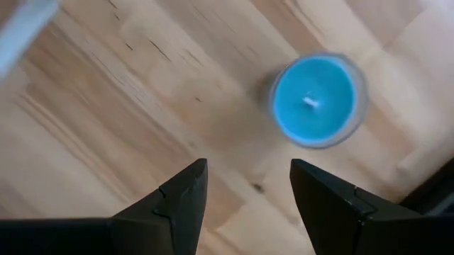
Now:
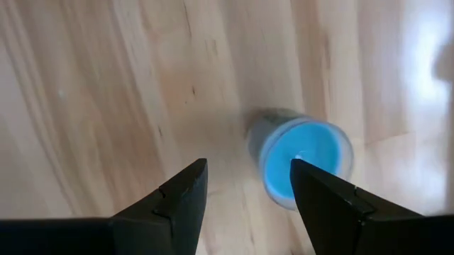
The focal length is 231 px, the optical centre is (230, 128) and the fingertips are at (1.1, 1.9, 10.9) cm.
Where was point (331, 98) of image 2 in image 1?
[319, 30]
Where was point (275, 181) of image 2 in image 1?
[297, 130]
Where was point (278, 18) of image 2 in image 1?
out of view
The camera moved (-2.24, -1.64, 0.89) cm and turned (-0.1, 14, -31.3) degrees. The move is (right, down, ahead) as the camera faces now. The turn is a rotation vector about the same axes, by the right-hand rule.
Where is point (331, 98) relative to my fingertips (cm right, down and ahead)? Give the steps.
Match in image 1: (319, 30)
Lens distortion: small
Corrected for the turn = (319, 30) rotated by (0.1, -14, 31.3) degrees = (295, 79)
Shift in x = 295 − 331 = -36 px
Pixels from centre = 295 − 230 = 65 px
Depth = (focal length × move right − pixels from centre × move ahead) ÷ shift = (231 × (-2.24) − 65 × 0.89) ÷ (-36) = (-517.44 − 57.85) ÷ (-36) = -575.29 ÷ (-36) = 16.0 cm
Right of the camera = (x − centre x) × depth ÷ focal length = (331 − 230) × 16.0 ÷ 231 = 7.0 cm
Down from the camera = (y − centre y) × depth ÷ focal length = (98 − 128) × 16.0 ÷ 231 = -2.1 cm
Offset = (right, down, depth) − fingertips = (7.0, -2.1, 16.0) − (1.1, 1.9, 10.9) = (5.9, -4.0, 5.1) cm
If I closed now, would that point be between the fingertips? no
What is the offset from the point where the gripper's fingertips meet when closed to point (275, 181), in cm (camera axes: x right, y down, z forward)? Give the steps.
Match in image 1: (297, 130)
Lens distortion: small
Corrected for the turn = (297, 130) rotated by (0.1, -14, 31.3) degrees = (231, 148)
Shift in x = 231 − 275 = -44 px
Pixels from centre = 231 − 230 = 1 px
Depth = (focal length × move right − pixels from centre × move ahead) ÷ shift = (231 × (-2.24) − 1 × 0.89) ÷ (-44) = (-517.44 − 0.89) ÷ (-44) = -518.33 ÷ (-44) = 11.8 cm
Right of the camera = (x − centre x) × depth ÷ focal length = (275 − 230) × 11.8 ÷ 231 = 2.3 cm
Down from the camera = (y − centre y) × depth ÷ focal length = (181 − 128) × 11.8 ÷ 231 = 2.7 cm
Offset = (right, down, depth) − fingertips = (2.3, 2.7, 11.8) − (1.1, 1.9, 10.9) = (1.2, 0.8, 0.9) cm
If I closed now, would that point be between the fingertips? maybe
